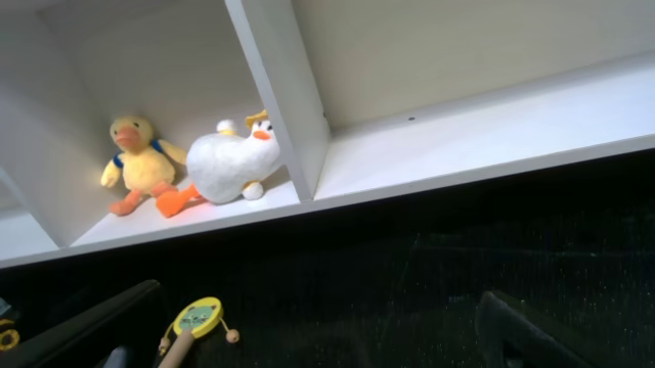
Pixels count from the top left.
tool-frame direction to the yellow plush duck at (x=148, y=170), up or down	down
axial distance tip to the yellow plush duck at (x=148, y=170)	325 mm
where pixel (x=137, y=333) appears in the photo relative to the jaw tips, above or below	below
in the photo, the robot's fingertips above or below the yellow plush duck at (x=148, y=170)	below
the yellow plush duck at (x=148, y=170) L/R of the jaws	left
